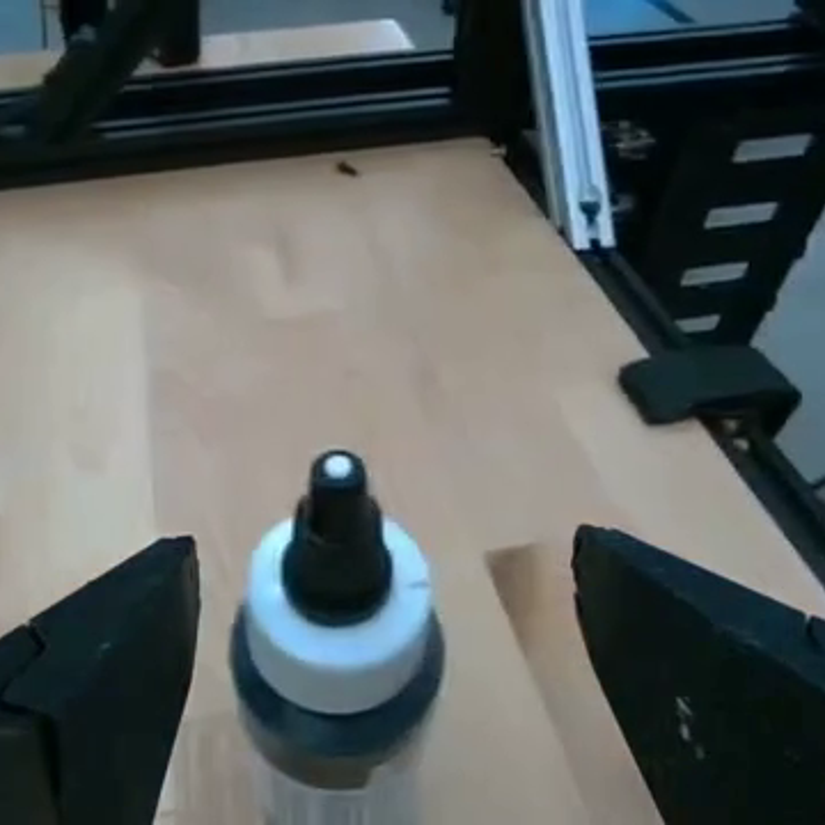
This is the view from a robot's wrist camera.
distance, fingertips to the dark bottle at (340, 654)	2 cm.
